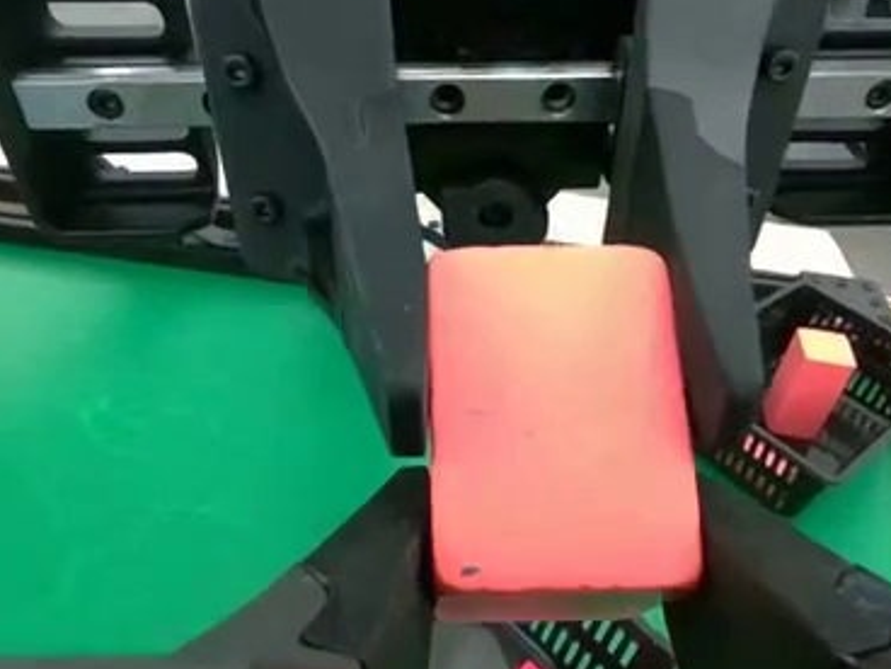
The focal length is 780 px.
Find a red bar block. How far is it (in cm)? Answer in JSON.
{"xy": [814, 372], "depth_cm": 43.1}
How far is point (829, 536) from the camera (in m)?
0.417
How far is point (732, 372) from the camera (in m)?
0.094
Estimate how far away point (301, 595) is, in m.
0.067
